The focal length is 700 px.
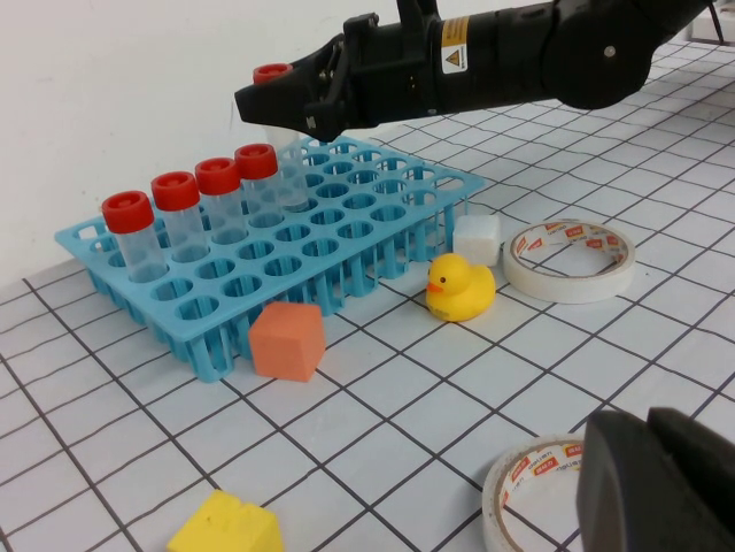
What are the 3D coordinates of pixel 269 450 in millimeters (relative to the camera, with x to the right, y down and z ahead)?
(-57, 94, 389)

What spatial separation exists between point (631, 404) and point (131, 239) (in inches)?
12.69

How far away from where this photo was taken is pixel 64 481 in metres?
0.382

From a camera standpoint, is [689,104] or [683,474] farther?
[689,104]

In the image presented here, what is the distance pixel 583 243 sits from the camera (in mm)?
543

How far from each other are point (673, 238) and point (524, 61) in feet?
0.768

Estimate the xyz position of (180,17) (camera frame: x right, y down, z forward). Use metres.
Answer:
(-0.162, -0.224, 0.599)

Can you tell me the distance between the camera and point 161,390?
0.442 meters

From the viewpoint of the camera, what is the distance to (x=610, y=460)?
0.098 meters

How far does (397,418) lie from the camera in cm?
40.2

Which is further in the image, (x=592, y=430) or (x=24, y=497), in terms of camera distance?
(x=24, y=497)

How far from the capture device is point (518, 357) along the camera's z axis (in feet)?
1.448

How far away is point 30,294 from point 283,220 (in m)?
0.214

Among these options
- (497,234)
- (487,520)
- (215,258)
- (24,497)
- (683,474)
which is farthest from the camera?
(497,234)

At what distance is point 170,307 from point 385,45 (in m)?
0.209

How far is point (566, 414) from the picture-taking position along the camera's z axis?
0.393 m

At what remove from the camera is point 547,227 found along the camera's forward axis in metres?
0.548

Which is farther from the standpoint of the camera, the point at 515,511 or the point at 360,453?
the point at 360,453

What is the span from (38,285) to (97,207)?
8.3 cm

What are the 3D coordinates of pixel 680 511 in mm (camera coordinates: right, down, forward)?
(36, 26, 81)

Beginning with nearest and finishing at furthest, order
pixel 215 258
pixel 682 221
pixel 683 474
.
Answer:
pixel 683 474, pixel 215 258, pixel 682 221

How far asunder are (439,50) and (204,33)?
285 millimetres

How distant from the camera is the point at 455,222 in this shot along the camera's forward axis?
588 mm
